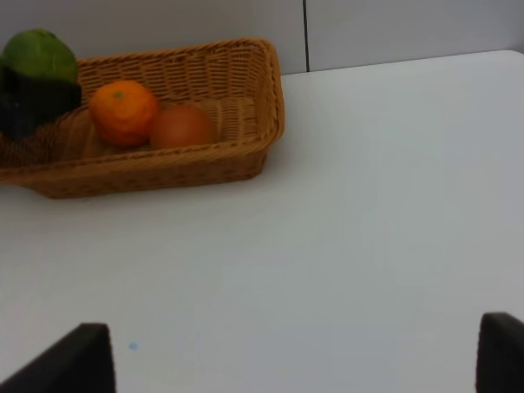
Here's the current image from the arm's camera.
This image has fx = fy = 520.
Prompt: Relative to my fingertips, how far to the side is the green fruit? A rough figure will do.
Response: 204 millimetres left.

Prompt: How far is the green fruit from the tool's pointing line, up or down, in the wrist camera image? A rough figure will do.
Response: Jog 26 millimetres up.

Prompt: Tell me whether the jaws would still fall short of the green fruit once pushed 900 millimetres along their axis. Write 1 for yes and 0 for no.
Response: 0

